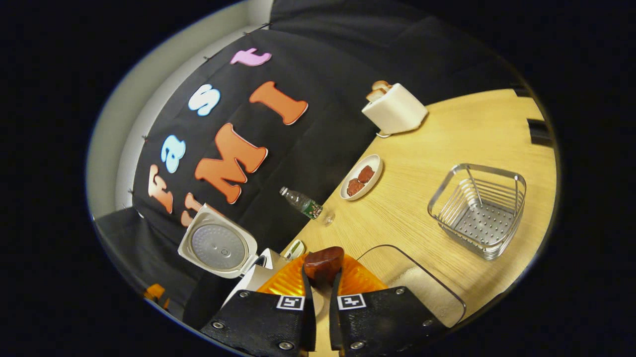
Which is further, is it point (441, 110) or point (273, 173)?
point (273, 173)

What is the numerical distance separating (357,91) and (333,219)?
0.749 metres

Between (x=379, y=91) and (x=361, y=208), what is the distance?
0.419 metres

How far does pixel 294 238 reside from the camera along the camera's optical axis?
0.793m

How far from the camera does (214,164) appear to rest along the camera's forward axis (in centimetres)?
69.8

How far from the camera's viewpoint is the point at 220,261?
0.365 m

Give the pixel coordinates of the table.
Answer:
(476, 128)

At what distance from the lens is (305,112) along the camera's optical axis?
719mm

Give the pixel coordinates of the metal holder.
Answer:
(480,211)

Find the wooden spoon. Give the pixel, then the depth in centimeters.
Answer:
[325, 261], 9.7 centimeters

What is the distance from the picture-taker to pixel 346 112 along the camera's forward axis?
743mm

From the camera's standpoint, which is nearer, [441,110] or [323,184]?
[441,110]

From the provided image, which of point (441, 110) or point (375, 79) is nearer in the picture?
point (441, 110)

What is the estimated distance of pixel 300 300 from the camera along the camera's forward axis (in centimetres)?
6.3

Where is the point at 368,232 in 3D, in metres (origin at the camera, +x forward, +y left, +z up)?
(0.353, -0.118, -0.139)

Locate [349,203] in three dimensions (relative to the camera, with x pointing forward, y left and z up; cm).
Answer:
(55.7, -10.4, -9.0)

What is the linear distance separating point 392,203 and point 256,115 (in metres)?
0.736

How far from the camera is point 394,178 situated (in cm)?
40.8

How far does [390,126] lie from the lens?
0.501 m

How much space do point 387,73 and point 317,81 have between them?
0.403 meters
